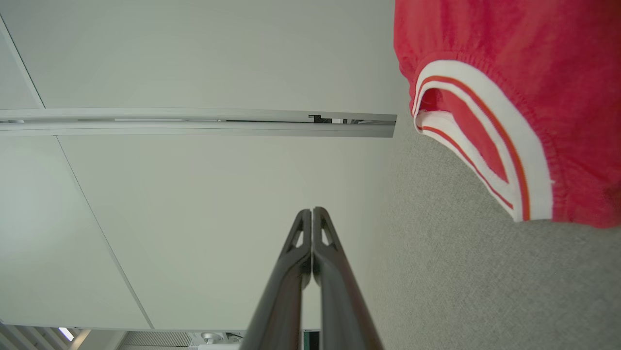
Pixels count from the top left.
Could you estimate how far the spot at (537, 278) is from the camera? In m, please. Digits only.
0.129

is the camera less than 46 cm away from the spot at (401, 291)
yes

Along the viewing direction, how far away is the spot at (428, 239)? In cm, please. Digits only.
24.6

